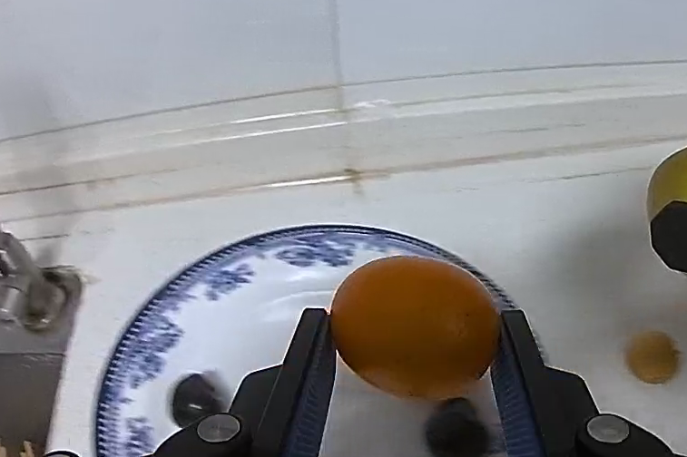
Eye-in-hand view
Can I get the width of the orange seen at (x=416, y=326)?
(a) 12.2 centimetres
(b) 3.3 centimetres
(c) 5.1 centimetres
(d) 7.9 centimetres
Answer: (b)
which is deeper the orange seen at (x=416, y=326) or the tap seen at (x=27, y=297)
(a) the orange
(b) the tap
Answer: (b)
